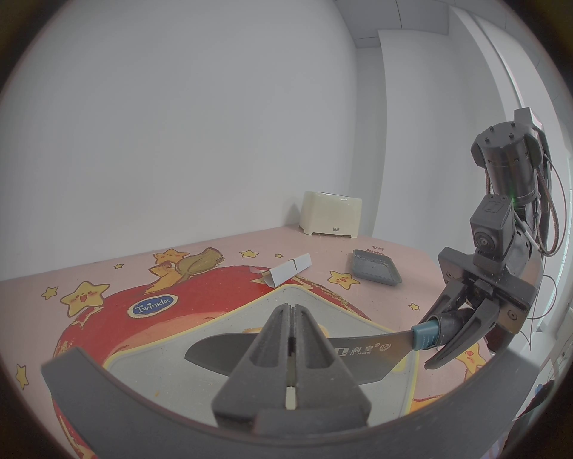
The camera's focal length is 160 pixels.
Point (334, 223) is farther from the camera than point (200, 219) by 222 mm.
From the viewpoint of this photo, point (329, 263) is 346 mm away.
Of point (207, 169) and point (374, 309), the lower depth value goes to point (374, 309).
The estimated depth of point (316, 131) from the camera is 730 mm.
A straight line from point (334, 223) to point (329, 263) would be 269 mm long.
The distance from the camera to point (314, 219) is 565 mm.
